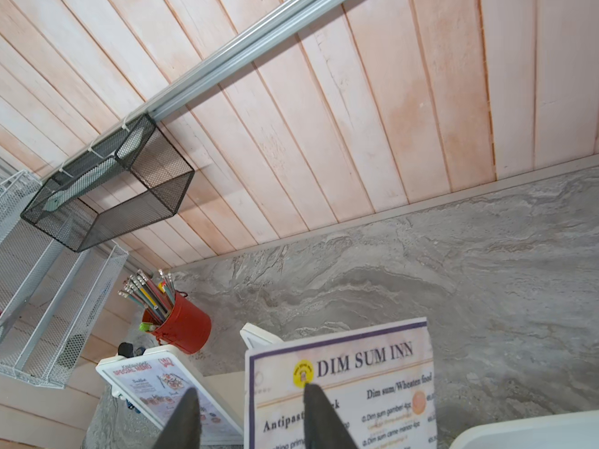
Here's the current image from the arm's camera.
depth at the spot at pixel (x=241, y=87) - 49.6 cm
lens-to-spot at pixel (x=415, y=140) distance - 53.3 cm
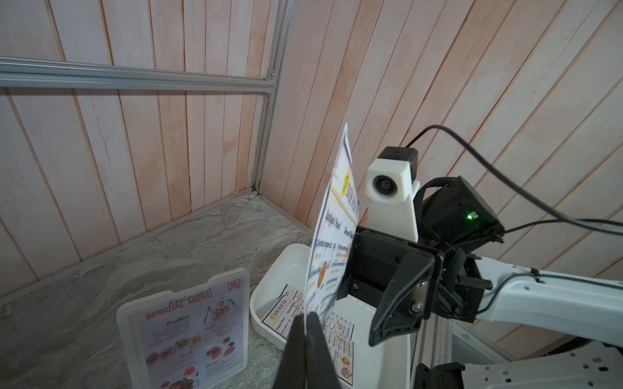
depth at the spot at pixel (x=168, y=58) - 45.8 cm
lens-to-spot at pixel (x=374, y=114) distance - 60.2 cm
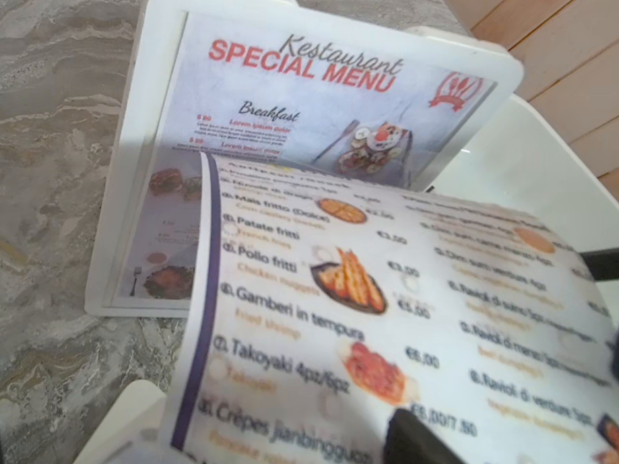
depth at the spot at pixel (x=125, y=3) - 36.8 cm
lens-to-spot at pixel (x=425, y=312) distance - 15.3 cm
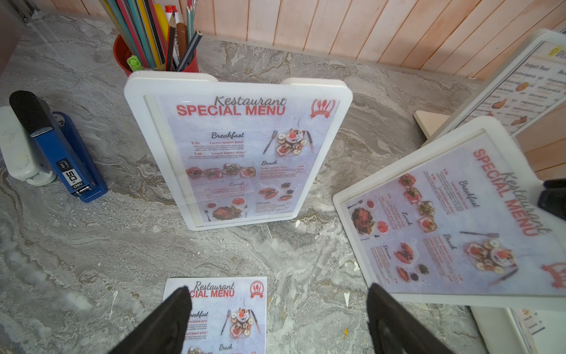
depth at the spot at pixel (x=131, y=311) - 25.2 cm
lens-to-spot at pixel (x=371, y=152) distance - 40.5 cm
